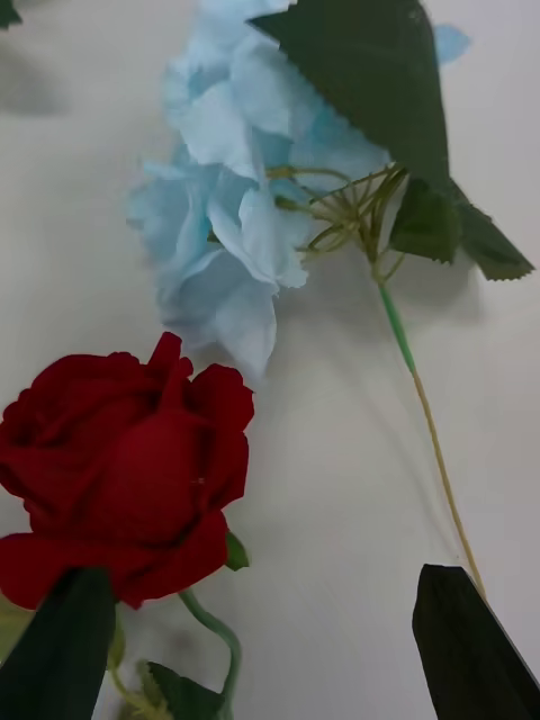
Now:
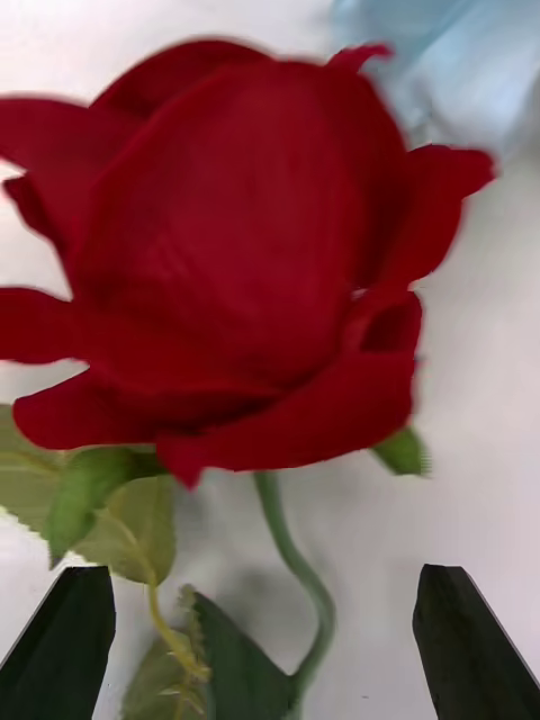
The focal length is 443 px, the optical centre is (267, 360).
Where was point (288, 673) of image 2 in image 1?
[219, 692]
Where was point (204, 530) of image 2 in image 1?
[138, 617]
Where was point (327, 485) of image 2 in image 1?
hidden
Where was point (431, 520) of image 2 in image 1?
[286, 559]
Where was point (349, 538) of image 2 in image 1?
[236, 589]
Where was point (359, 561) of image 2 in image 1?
[246, 602]
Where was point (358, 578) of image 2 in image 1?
[248, 613]
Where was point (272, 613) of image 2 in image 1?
[197, 656]
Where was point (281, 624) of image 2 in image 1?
[205, 662]
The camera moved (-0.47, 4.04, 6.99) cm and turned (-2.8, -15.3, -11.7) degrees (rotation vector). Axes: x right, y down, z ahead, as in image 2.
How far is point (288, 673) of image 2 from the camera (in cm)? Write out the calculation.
Same point in image 1: (219, 692)
Lens distortion: too large to triangulate
Depth by eye: about 13.0 cm
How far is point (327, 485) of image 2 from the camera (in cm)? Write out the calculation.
Same point in image 1: hidden, so can't triangulate
Depth by eye: about 12.8 cm
